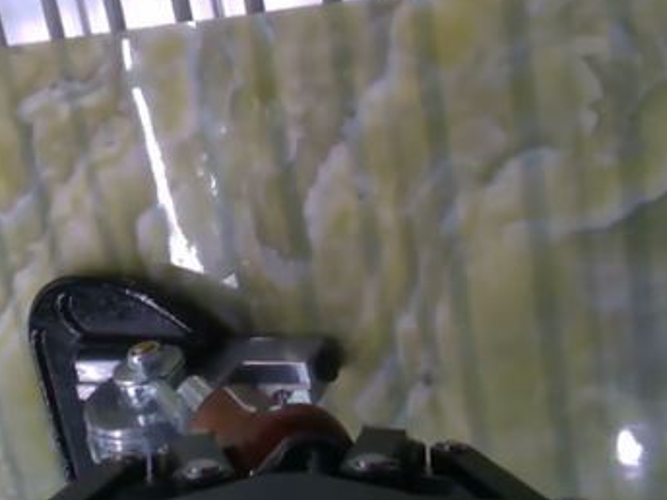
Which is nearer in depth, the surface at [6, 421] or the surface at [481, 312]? I'd say the surface at [481, 312].
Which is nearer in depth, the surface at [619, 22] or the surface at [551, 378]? I'd say the surface at [619, 22].
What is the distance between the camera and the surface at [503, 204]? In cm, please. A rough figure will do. Depth: 40cm.
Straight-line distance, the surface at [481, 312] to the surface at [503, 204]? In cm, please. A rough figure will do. Best guess: 6cm.
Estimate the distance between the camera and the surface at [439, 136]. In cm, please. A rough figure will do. The surface at [439, 136] sits about 40cm away.
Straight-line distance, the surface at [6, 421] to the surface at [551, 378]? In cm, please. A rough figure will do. It comes to 36cm.
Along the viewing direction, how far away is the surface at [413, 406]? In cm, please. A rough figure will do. I'd estimate 45cm.
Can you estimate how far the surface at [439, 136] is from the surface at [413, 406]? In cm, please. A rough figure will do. Around 14cm.
